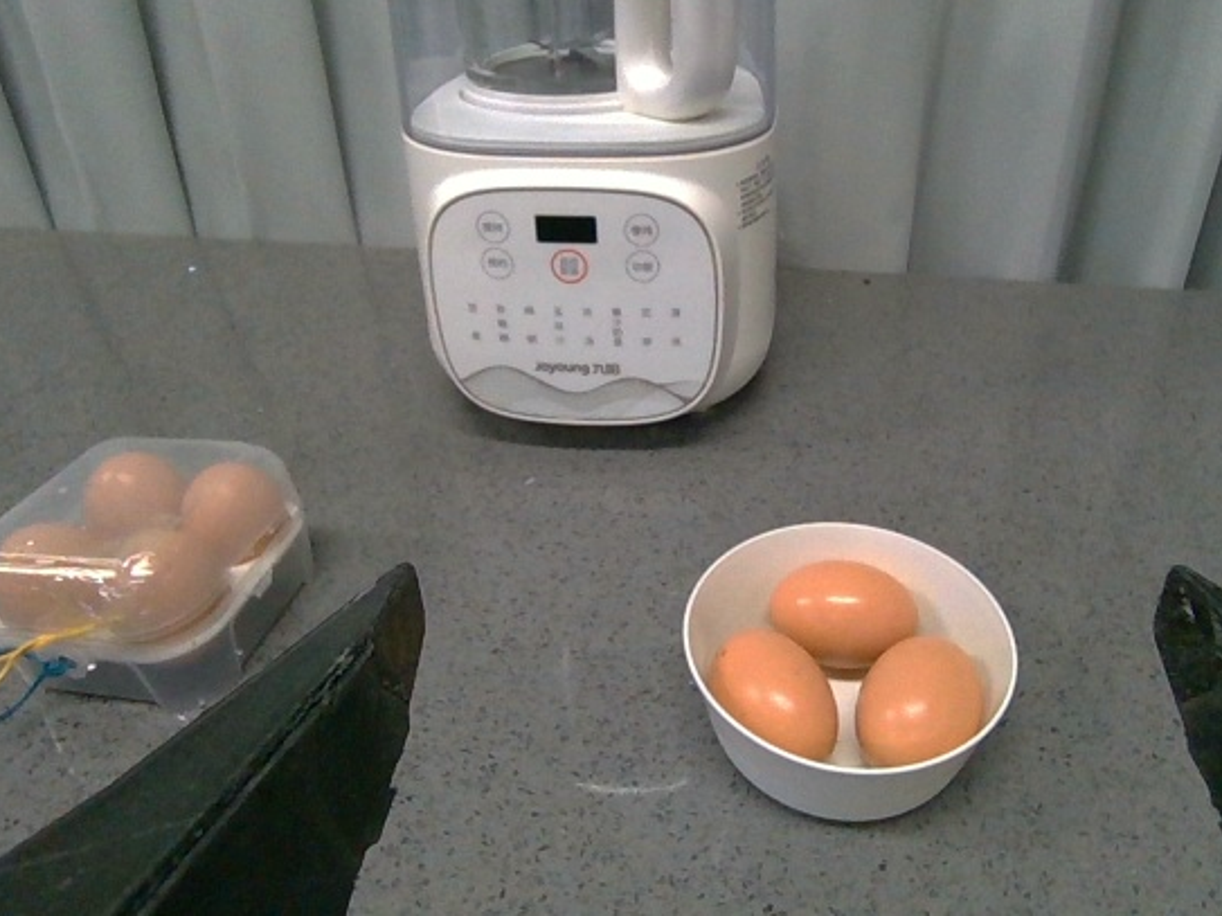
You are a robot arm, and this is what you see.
In the real world, how wide is the white bowl in mm?
about 119 millimeters

So how far away from us is the white bowl in this picture in mm?
about 290 millimeters

